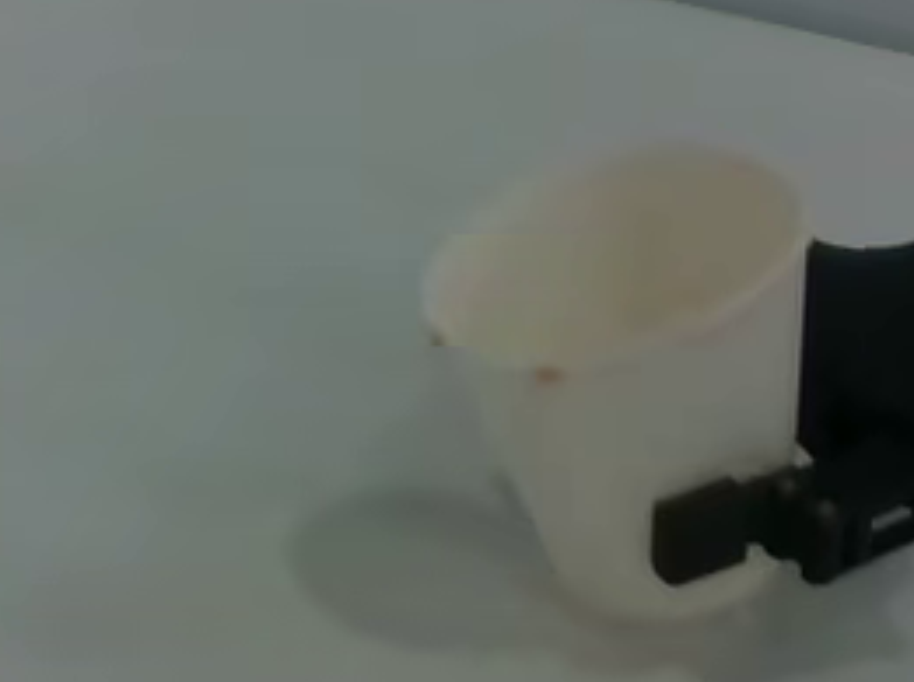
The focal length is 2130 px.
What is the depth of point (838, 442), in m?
0.450
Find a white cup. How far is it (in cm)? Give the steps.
Location: (618, 313)
Edge pixels: (489, 438), (800, 342)
Size in pixels = √((800 − 489)² + (438 − 342)²) = 325 px
Physical size ≈ 6.5 cm
Depth = focal length × physical size / size in pixels = 2130 × 6.5 / 325 = 42.6 cm
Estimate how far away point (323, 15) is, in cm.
82.3
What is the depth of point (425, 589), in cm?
47.1
